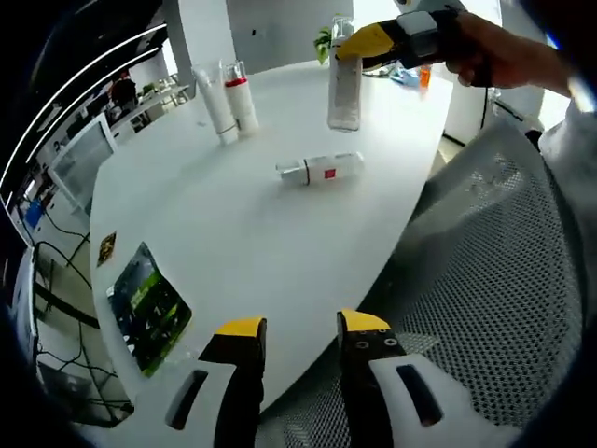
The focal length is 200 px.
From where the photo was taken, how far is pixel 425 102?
51.7 cm

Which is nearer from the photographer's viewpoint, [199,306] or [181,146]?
[199,306]

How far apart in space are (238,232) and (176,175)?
228mm

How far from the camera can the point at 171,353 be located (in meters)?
0.14

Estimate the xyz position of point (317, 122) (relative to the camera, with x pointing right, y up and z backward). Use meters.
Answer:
(0.033, 0.222, -0.394)

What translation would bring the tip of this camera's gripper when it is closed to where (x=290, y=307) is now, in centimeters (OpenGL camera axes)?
(-0.8, -2.7, -4.8)

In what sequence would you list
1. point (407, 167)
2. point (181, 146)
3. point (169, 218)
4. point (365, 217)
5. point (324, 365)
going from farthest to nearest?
point (181, 146)
point (407, 167)
point (169, 218)
point (365, 217)
point (324, 365)

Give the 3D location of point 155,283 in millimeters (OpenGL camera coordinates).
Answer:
(-183, -74, -188)

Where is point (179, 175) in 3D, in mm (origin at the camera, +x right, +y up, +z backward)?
(-241, 96, -327)

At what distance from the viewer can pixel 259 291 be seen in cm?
18.4

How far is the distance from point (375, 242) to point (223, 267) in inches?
6.67

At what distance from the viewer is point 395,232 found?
0.693ft

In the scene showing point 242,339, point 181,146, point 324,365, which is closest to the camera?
point 242,339

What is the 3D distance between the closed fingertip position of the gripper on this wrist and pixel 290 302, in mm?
57

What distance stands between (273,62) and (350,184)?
120.40 inches

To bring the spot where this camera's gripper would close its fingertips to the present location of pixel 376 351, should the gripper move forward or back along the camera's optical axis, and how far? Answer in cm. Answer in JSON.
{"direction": "back", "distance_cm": 5.9}

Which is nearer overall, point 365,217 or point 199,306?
point 199,306

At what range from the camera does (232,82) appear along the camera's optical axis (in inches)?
11.28

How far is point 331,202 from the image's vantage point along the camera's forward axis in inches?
9.70

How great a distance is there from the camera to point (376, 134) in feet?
1.14

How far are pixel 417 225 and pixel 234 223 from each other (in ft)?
0.77

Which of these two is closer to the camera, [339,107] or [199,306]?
[339,107]

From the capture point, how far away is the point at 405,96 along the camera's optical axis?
1.771ft

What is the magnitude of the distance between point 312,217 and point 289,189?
2.26 inches

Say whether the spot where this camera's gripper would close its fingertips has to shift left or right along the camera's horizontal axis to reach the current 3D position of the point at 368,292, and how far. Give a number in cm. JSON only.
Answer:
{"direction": "right", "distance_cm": 6.7}

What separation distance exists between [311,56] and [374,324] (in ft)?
9.74

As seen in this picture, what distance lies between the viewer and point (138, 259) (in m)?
0.21
